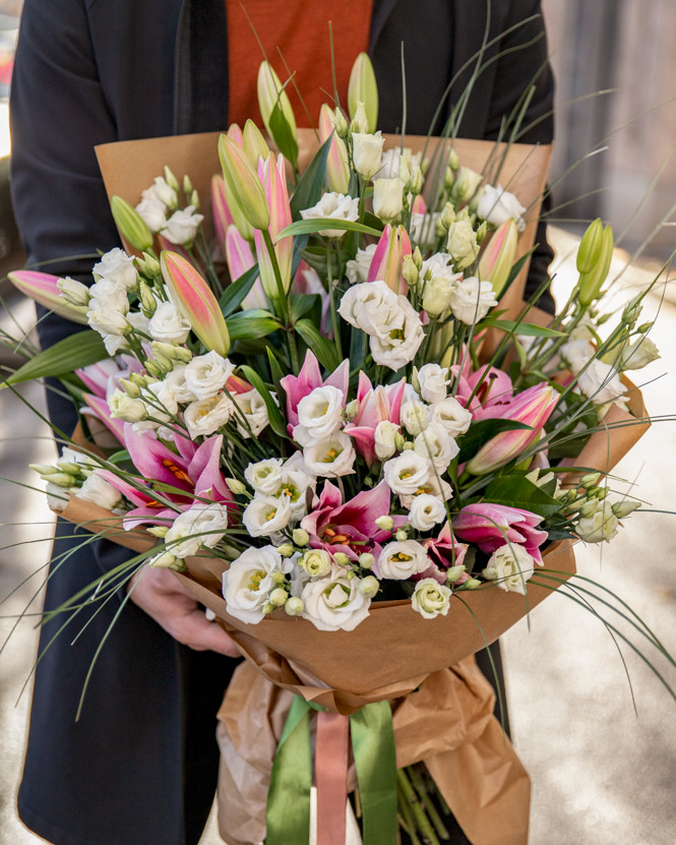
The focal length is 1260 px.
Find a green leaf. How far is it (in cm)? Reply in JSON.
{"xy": [325, 225], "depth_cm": 101.2}
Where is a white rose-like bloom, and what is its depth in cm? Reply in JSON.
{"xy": [252, 582], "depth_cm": 103.8}
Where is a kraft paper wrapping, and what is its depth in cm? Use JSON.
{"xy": [205, 163], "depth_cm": 134.2}
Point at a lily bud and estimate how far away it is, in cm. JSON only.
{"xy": [196, 302], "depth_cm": 100.8}
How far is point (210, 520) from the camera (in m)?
1.033
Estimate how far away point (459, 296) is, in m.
1.042
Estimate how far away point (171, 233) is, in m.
1.248
